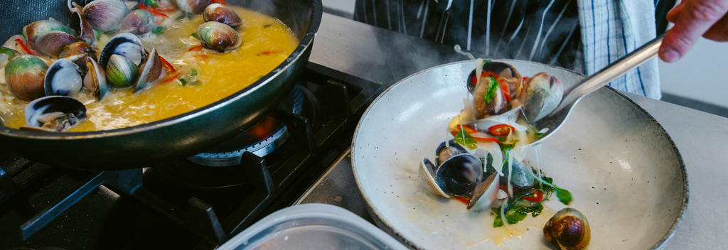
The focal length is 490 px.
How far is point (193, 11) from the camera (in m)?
0.639
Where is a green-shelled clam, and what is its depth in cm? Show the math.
Location: (25, 76)
Edge pixels: (23, 55), (29, 100)
Size in pixels = sqrt((29 - 23)^2 + (100 - 55)^2) = 45 px
Physical size: about 4.2 cm
Distance = focal length * physical size / size in pixels = 490 * 4.2 / 45 = 45.7 cm
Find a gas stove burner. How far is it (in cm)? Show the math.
Location: (254, 137)
Edge pixels: (203, 165), (303, 101)
Size in pixels = sqrt((303 - 203)^2 + (165 - 101)^2) = 119 px
Physical size: about 11.4 cm
Distance = focal length * physical size / size in pixels = 490 * 11.4 / 119 = 46.9 cm
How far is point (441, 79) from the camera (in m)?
0.535
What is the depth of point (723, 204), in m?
0.459
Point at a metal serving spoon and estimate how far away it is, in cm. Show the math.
Location: (594, 85)
Edge pixels: (532, 143), (664, 35)
Size in pixels = sqrt((664 - 532)^2 + (143 - 35)^2) = 171 px
Physical size: about 14.5 cm
Distance = focal length * physical size / size in pixels = 490 * 14.5 / 171 = 41.5 cm
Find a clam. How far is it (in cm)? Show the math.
Location: (55, 113)
Edge pixels: (25, 115), (85, 111)
Size in pixels = sqrt((85 - 25)^2 + (115 - 111)^2) = 60 px
Physical size: about 4.9 cm
Distance = focal length * physical size / size in pixels = 490 * 4.9 / 60 = 40.0 cm
